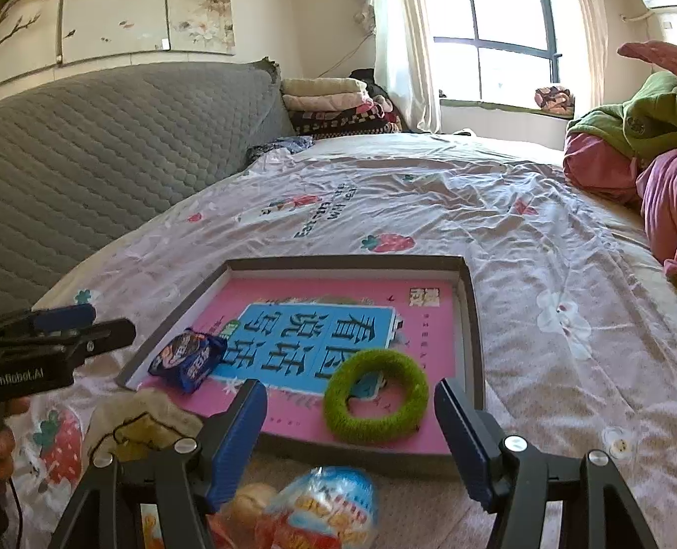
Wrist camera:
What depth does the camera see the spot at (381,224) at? The distance from the camera to the spot at (381,224) is 48.1 centimeters.
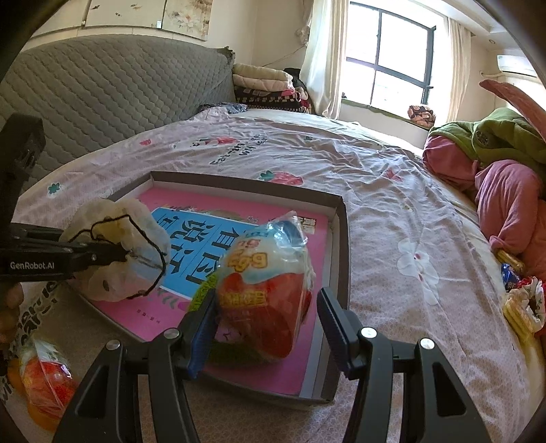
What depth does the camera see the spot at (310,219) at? The distance from the camera to the spot at (310,219) is 24.6 centimeters.
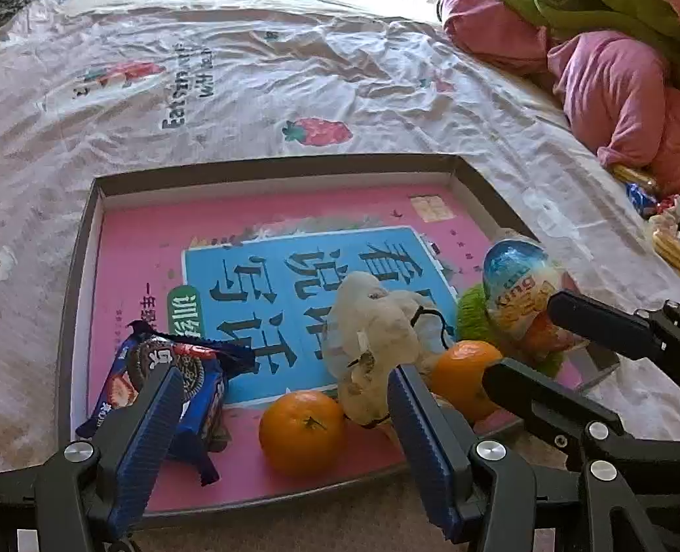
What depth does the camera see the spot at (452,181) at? The distance from the camera to the spot at (452,181) is 34.6 centimeters.
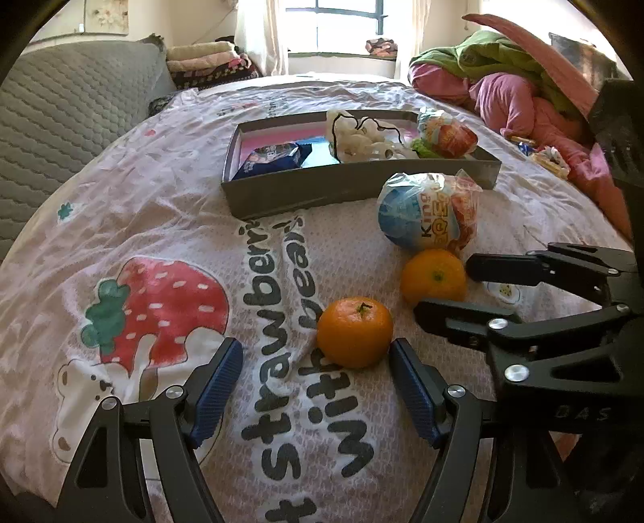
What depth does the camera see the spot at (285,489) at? The distance from the camera to the spot at (285,489) is 7.4 centimeters.
